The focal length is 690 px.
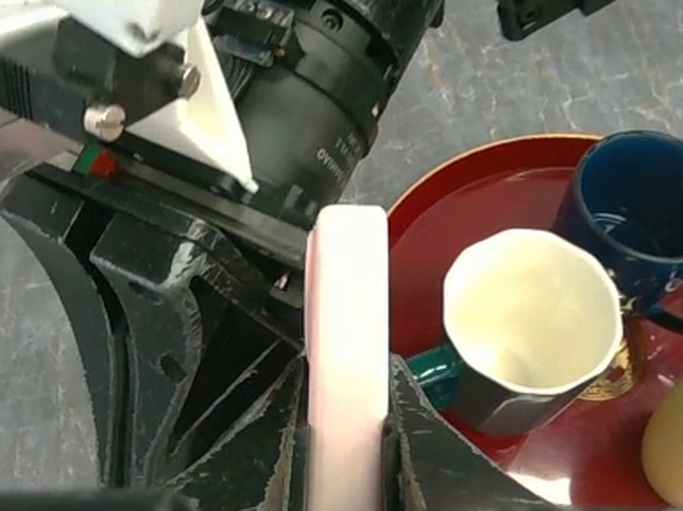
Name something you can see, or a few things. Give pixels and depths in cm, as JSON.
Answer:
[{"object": "phone", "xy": [348, 319], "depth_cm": 10.3}]

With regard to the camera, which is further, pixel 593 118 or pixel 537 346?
pixel 593 118

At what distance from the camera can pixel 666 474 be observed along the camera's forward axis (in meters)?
0.353

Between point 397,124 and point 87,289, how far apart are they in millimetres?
385

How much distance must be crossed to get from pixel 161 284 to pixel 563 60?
49.3 centimetres

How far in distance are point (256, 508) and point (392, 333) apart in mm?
361

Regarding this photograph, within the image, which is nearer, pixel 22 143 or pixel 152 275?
pixel 22 143

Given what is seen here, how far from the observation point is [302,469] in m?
0.093

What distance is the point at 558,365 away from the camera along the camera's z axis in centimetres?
30.3

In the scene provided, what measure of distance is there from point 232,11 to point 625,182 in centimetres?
31.7

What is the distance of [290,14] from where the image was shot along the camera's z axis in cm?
17.6

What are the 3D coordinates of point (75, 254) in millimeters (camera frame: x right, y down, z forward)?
(-59, 0, 154)

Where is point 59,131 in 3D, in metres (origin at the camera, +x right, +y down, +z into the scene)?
(-0.041, -0.018, 0.102)

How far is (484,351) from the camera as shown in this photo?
307 millimetres

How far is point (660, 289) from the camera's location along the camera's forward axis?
391mm

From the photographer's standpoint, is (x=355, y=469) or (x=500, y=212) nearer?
(x=355, y=469)

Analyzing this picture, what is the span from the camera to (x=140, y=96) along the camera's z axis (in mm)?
106

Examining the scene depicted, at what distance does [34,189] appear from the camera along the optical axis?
0.153 metres
